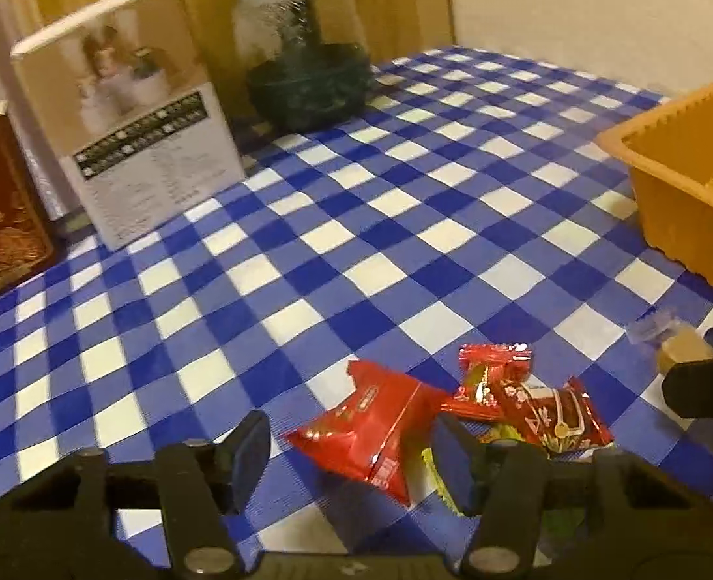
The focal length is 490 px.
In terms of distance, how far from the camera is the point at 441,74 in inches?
20.95

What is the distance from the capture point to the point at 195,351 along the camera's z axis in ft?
0.84

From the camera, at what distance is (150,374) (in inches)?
9.86

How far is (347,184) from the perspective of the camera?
363 mm

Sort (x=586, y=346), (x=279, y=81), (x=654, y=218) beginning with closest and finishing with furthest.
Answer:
(x=586, y=346) → (x=654, y=218) → (x=279, y=81)

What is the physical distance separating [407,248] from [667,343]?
171mm

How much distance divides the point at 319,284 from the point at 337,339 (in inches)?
1.87

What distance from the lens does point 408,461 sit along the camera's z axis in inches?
6.88

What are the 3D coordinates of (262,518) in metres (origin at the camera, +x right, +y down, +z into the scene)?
(-0.038, 0.092, 0.179)

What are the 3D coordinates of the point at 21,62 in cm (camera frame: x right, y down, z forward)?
(-23.2, -16.0, 25.2)

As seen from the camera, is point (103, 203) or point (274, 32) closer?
point (103, 203)

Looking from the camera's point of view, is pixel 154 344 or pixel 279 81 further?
pixel 279 81

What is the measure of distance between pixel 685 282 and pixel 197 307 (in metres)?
0.29

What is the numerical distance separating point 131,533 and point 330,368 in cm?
12.2

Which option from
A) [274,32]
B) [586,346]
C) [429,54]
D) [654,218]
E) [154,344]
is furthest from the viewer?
[429,54]

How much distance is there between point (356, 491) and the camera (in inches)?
7.19

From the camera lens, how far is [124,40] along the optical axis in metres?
0.29

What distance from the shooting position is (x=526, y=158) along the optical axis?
35.2 centimetres

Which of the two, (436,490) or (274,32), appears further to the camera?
(274,32)

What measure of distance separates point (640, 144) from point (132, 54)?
34.0cm

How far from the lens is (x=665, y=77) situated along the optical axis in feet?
1.32

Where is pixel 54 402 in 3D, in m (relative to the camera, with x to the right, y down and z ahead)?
(-0.178, 0.066, 0.242)

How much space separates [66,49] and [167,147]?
0.377ft
